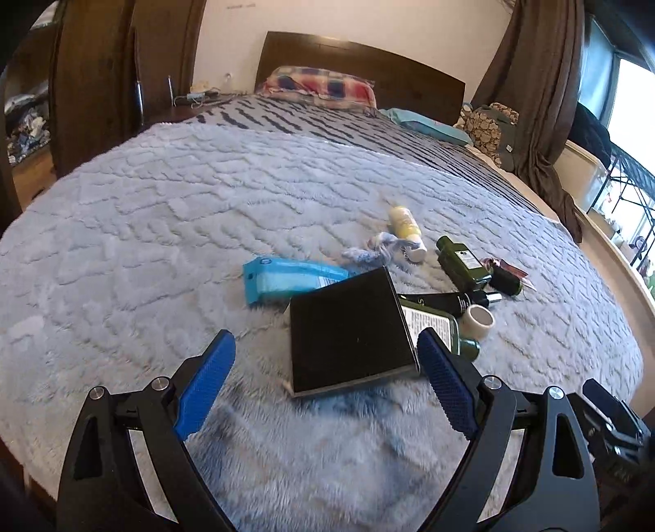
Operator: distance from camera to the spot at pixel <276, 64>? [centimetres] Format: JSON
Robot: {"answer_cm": 125.5}
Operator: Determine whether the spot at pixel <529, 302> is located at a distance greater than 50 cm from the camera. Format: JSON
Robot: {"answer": false}
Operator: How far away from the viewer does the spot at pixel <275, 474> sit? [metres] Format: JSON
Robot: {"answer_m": 0.099}
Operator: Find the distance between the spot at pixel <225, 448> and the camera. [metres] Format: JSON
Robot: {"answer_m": 0.102}
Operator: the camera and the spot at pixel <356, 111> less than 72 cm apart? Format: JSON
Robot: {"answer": false}
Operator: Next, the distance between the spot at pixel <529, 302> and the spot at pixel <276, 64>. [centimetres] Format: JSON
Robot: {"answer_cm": 179.5}
